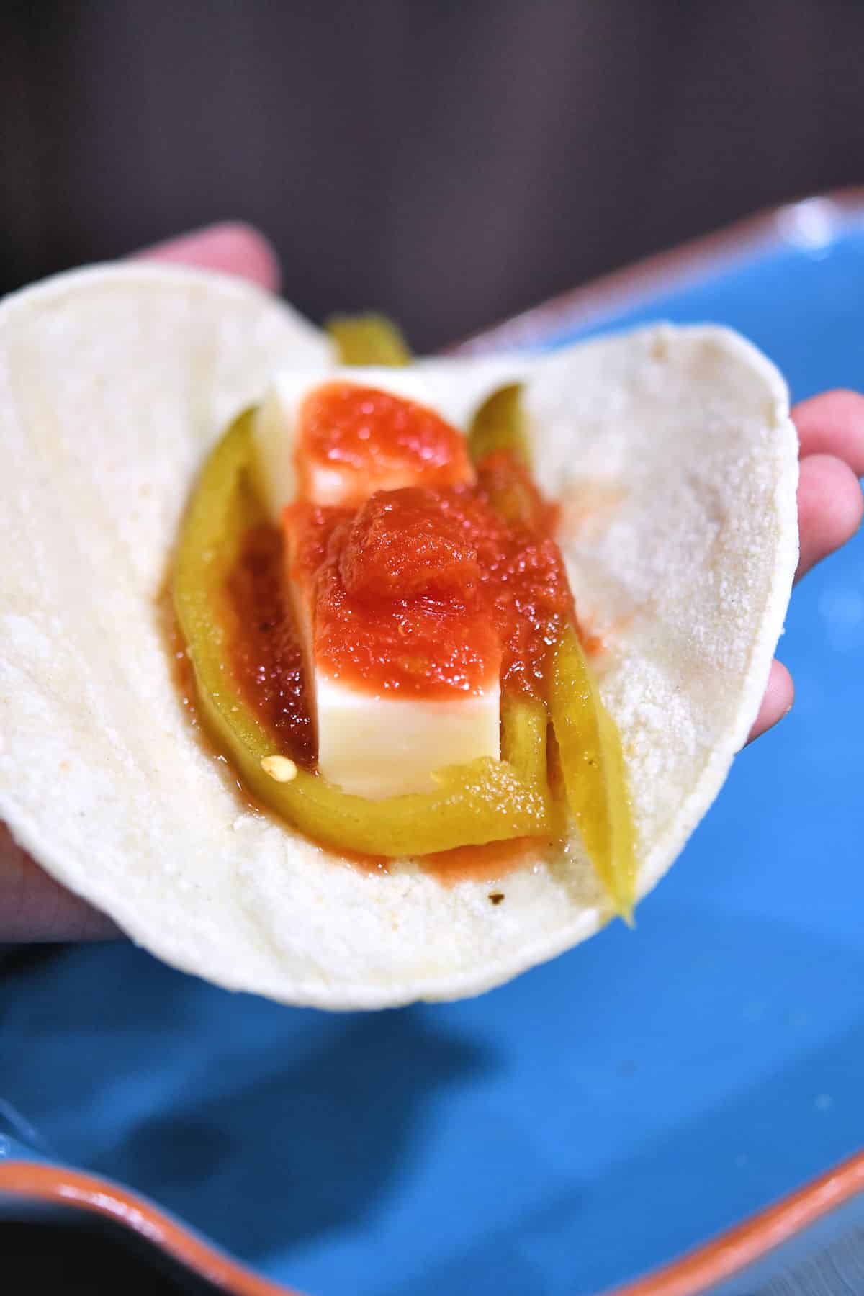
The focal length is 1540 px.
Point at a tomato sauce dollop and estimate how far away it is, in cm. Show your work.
Location: (397, 573)
Edge pixels: (233, 664), (539, 492)
Size in pixels = sqrt((539 - 233)**2 + (664 - 492)**2) = 351 px
Actual size ~ 6.1 cm
Depth = focal length * actual size / size in pixels = 1540 * 6.1 / 351 = 26.8 cm
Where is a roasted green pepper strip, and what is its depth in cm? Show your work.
Location: (309, 793)
Edge pixels: (180, 533), (468, 844)
Size in pixels = sqrt((468 - 180)**2 + (844 - 533)**2) = 424 px
Actual size ~ 7.0 cm
Depth = focal length * actual size / size in pixels = 1540 * 7.0 / 424 = 25.4 cm
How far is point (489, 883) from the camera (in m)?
0.251
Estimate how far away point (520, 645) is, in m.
0.265
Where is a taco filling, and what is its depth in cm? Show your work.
Location: (395, 628)
Edge pixels: (255, 411), (625, 913)
Size in pixels = sqrt((625 - 255)**2 + (913 - 411)**2) = 624 px
Actual size ~ 10.5 cm
Depth = focal length * actual size / size in pixels = 1540 * 10.5 / 624 = 25.9 cm
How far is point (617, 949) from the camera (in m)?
0.306
